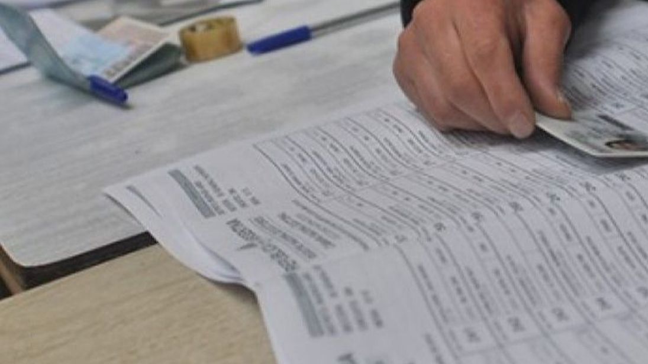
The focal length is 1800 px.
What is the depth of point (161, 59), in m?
1.50
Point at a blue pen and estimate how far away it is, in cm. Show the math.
Pixel: (314, 29)
Endpoints: (247, 49), (397, 5)
Span in the image = sqrt((397 - 247)^2 + (49 - 5)^2) = 156 px
Actual span: about 13.4 cm
Depth = focal length * actual span / span in the image = 1800 * 13.4 / 156 = 154.6 cm
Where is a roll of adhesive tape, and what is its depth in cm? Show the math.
Pixel: (210, 38)
Endpoints: (182, 45), (238, 33)
Span in the image = sqrt((238 - 182)^2 + (45 - 33)^2) = 57 px
Actual span: about 4.8 cm
Depth = focal length * actual span / span in the image = 1800 * 4.8 / 57 = 151.6 cm
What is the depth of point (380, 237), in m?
1.13
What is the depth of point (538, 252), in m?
1.10
